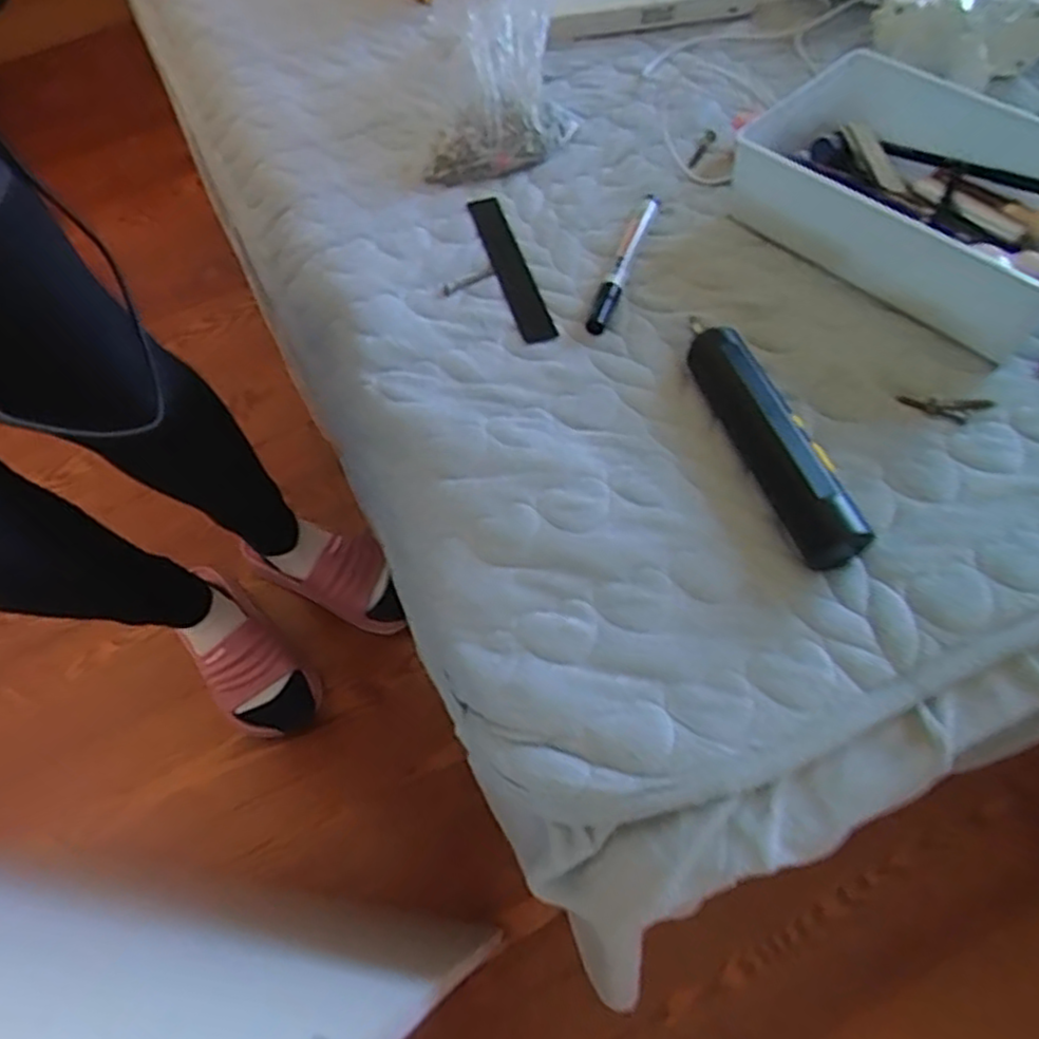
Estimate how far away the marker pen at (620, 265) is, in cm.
50.6
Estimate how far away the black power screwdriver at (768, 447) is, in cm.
42.0
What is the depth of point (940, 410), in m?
0.43
